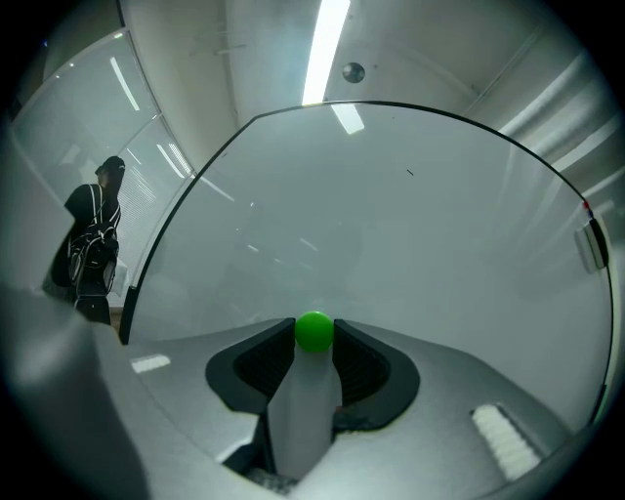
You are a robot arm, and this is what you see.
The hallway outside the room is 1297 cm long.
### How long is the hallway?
The hallway is 1297 cm long.

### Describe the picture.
A fisheye view shows black gripper fingers with a green ball between their tips, facing a large whiteboard under bright ceiling lights, with a dark figure at the left.

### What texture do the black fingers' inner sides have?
Ridged, with fine parallel lines

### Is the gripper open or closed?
The gripper is mostly closed, with its fingertips on either side of a round green object.

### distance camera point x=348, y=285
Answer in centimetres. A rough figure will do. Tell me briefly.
The distance between the lens and point x=348, y=285 is 11cm.

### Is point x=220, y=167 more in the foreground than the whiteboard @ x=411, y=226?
Nope

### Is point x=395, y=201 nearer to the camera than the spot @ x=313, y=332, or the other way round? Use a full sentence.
Of the spot @ x=313, y=332 and point x=395, y=201, nearest the camera position is the spot @ x=313, y=332.

